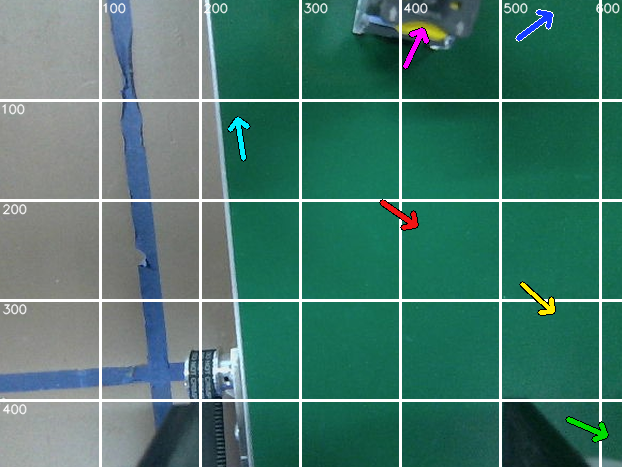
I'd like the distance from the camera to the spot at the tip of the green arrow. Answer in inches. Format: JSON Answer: {"result_in": 7.3}
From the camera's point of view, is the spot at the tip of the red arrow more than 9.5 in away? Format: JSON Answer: {"result": false}
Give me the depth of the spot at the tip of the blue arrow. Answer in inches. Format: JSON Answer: {"result_in": 6.3}
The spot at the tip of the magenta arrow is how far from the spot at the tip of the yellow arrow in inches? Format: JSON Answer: {"result_in": 4.2}
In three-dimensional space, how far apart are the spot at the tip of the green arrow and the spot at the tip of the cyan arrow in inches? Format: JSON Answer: {"result_in": 7.0}
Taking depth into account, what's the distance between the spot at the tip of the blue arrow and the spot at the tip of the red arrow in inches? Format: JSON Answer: {"result_in": 3.2}
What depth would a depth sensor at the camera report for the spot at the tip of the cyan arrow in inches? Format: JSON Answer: {"result_in": 6.5}
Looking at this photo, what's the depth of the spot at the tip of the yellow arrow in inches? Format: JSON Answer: {"result_in": 7.0}
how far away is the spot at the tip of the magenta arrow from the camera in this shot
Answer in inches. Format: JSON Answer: {"result_in": 5.6}
